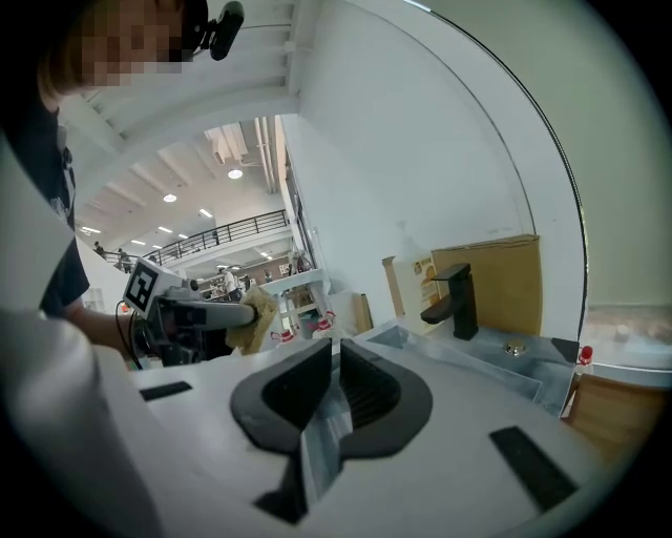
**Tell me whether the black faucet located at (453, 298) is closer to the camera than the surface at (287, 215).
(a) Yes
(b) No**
a

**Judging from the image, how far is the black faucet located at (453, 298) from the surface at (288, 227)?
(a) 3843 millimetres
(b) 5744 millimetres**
b

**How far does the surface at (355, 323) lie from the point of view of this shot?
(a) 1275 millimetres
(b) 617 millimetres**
a

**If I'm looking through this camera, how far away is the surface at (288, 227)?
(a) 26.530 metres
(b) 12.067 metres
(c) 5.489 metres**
c

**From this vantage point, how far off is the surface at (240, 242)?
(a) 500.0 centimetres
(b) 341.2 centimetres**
a

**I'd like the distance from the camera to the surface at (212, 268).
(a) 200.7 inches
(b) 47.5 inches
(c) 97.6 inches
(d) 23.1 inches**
a

